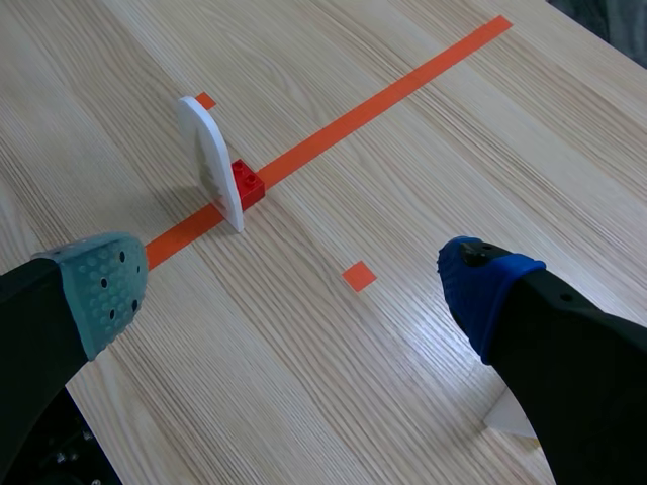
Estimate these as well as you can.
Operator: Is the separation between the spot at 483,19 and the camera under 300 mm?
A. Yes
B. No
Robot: B.
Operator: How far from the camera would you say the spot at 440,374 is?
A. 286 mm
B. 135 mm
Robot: A.
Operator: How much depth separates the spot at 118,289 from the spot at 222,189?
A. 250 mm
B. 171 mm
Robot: B.
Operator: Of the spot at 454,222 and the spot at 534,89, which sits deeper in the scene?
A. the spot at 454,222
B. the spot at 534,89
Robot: B.
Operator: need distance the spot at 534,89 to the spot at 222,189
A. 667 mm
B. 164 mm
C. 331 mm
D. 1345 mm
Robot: C.
